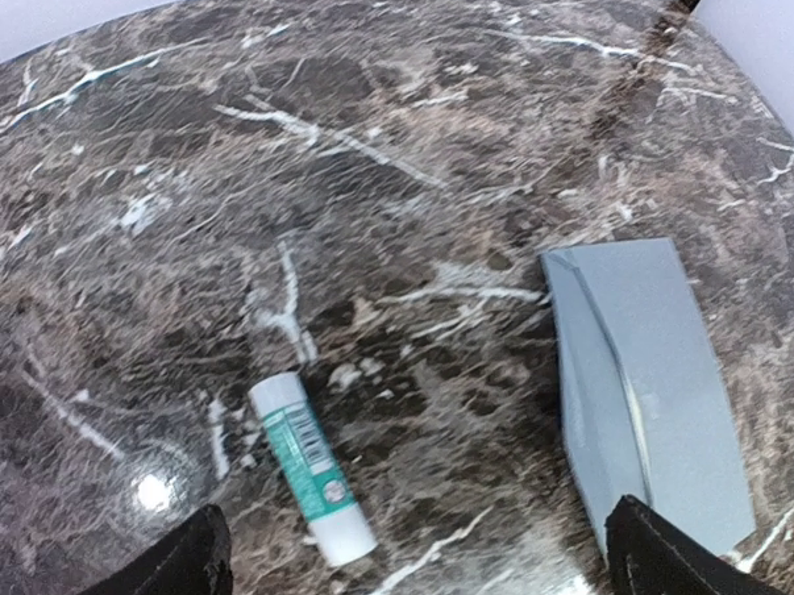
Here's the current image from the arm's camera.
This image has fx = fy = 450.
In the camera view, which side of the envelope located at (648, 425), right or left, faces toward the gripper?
Left.
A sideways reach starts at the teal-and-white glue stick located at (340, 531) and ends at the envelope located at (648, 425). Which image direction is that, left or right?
Right.
